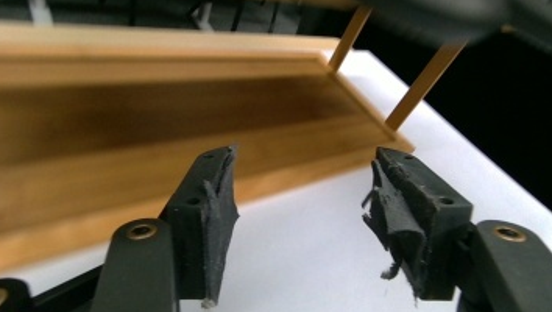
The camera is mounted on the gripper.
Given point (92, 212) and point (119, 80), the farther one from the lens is point (119, 80).
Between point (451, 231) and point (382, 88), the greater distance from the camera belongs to point (382, 88).
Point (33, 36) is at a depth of 35.2 cm.
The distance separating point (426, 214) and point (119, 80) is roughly 34.4 cm.
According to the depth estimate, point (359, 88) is 54.7 cm from the camera.
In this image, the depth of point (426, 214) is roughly 7.6 cm.
